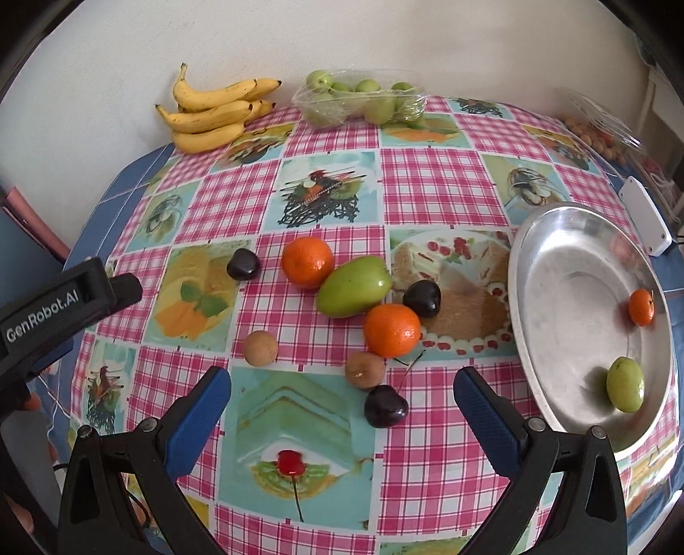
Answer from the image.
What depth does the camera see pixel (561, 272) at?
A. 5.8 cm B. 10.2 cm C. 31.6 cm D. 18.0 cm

D.

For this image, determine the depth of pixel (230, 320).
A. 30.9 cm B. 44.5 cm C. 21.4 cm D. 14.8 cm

C.

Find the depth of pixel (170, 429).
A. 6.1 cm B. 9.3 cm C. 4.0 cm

A.

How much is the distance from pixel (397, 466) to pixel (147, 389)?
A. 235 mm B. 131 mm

A.

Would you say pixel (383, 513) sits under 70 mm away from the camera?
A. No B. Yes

A.

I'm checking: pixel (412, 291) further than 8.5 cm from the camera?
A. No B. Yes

B.

